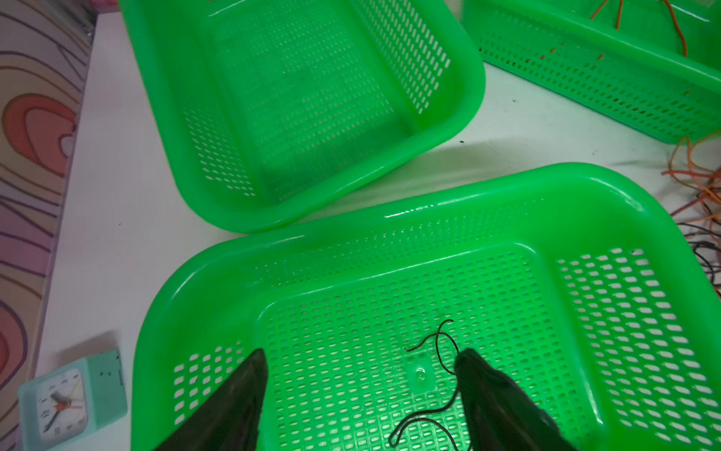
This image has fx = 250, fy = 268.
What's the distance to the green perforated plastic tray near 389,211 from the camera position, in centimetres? Approx. 18.1cm.
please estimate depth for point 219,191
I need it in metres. Approx. 0.207m.
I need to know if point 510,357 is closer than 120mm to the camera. Nope.
